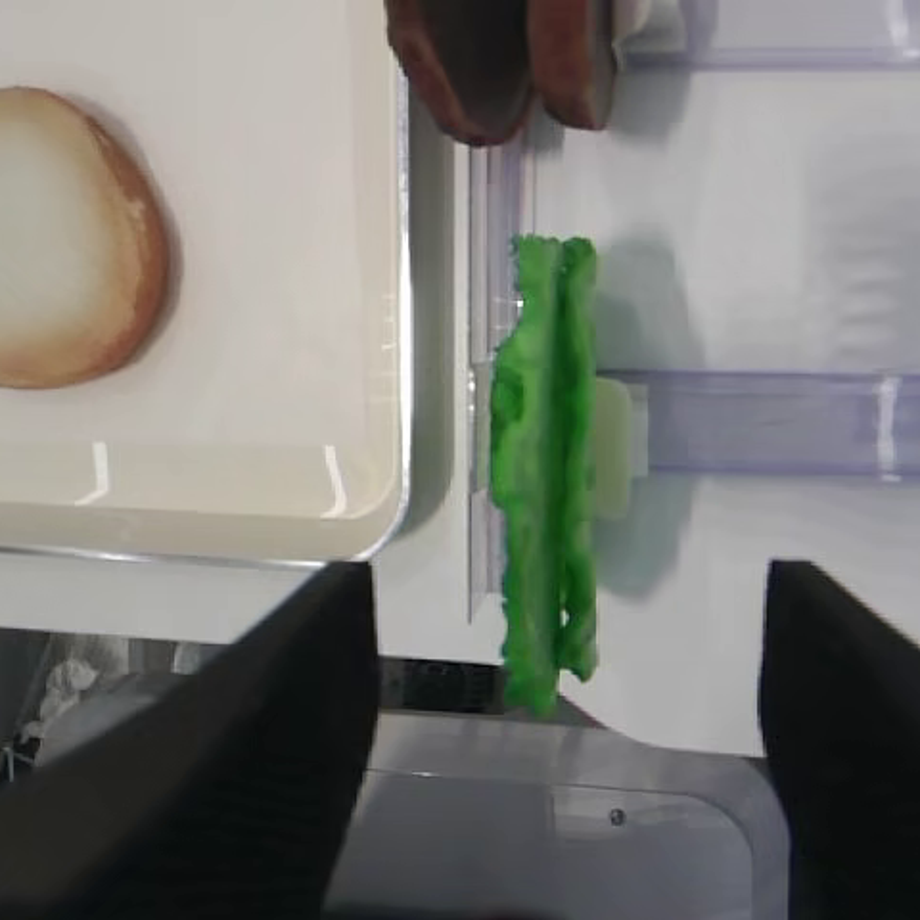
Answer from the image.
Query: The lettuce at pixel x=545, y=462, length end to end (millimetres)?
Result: 108 mm
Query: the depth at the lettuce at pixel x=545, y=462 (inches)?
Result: 7.7 in
